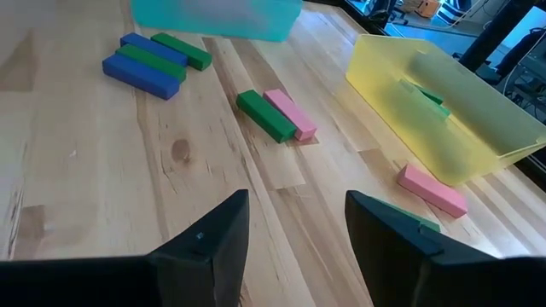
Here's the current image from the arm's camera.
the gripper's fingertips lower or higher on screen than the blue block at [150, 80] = Lower
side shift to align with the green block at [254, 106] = Left by 4 centimetres
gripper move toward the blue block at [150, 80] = Left by 14 centimetres, up by 3 centimetres and forward by 20 centimetres
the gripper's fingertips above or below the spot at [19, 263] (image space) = Above
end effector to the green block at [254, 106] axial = 22 centimetres
